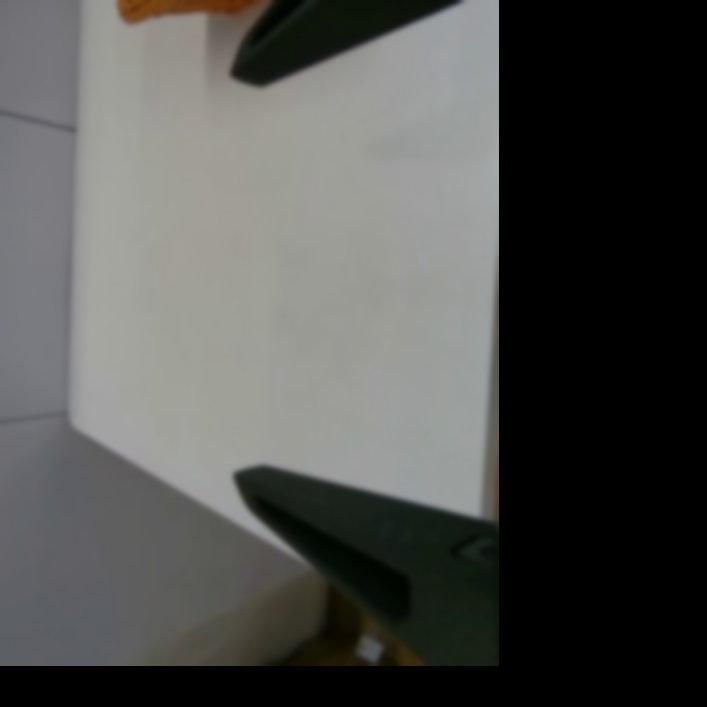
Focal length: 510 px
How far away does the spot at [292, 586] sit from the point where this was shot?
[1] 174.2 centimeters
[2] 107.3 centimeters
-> 2
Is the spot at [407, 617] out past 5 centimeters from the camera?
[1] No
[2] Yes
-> 2
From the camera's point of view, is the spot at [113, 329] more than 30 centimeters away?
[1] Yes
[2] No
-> 1
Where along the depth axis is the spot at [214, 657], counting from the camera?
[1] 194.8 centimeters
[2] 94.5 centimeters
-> 2
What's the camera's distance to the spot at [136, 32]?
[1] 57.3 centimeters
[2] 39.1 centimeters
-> 1
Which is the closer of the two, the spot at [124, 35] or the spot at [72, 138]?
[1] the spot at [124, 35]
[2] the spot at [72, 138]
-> 1
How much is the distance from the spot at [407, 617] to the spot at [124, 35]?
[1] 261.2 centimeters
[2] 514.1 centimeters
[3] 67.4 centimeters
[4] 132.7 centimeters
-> 3
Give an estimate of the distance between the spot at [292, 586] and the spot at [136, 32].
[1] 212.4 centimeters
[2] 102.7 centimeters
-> 2
